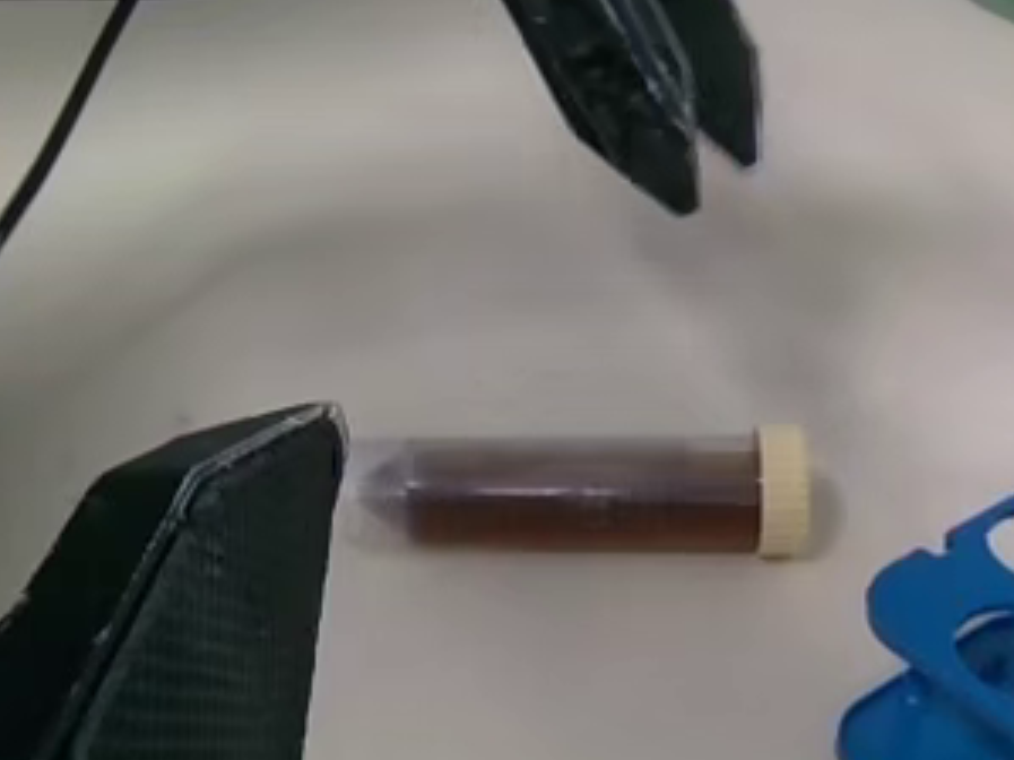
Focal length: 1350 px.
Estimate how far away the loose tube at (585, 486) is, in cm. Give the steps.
Real size: about 2.7 cm
Opposite edges: (585, 439), (585, 551)
Size in pixels = 551 - 439 = 112 px
Depth = focal length * real size / size in pixels = 1350 * 2.7 / 112 = 32.5 cm
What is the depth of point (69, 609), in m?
0.067
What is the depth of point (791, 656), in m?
0.311
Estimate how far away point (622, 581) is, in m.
0.330
